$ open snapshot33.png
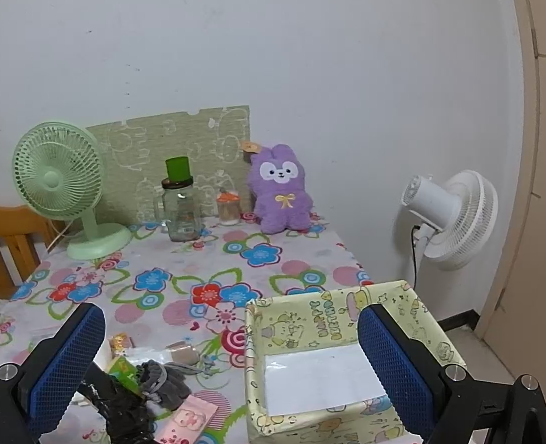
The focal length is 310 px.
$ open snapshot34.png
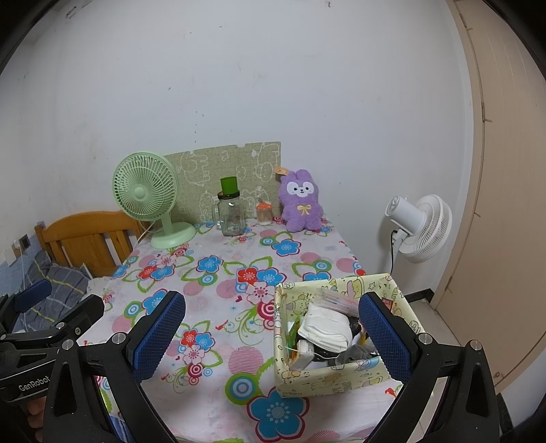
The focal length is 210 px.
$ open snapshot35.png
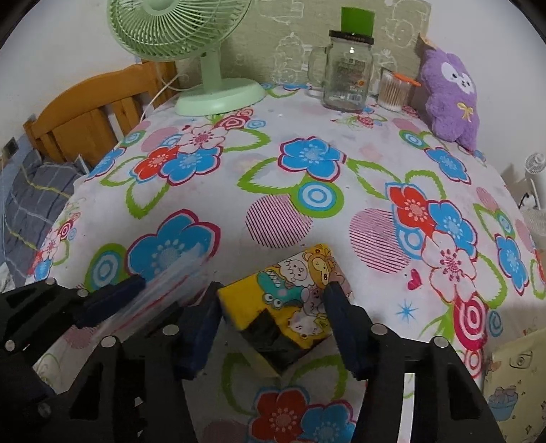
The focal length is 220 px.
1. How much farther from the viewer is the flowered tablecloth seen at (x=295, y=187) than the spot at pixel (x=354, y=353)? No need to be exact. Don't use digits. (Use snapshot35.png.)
Five inches
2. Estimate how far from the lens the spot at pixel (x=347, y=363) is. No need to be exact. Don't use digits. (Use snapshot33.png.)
Thirteen inches
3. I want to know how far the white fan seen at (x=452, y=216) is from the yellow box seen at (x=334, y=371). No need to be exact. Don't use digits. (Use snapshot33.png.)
Twenty-three inches
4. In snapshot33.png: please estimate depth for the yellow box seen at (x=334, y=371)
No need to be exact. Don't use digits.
Thirteen inches
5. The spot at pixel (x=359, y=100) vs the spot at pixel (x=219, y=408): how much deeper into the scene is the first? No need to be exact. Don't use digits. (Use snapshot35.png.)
Eight inches
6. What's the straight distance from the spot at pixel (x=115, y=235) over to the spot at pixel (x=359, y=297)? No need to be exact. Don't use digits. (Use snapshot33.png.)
Twenty-three inches
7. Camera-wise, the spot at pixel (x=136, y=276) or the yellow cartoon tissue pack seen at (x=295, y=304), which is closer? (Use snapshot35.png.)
The yellow cartoon tissue pack seen at (x=295, y=304)
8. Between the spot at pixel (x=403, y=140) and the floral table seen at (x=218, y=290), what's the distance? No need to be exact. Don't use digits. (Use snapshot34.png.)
Thirty-five inches
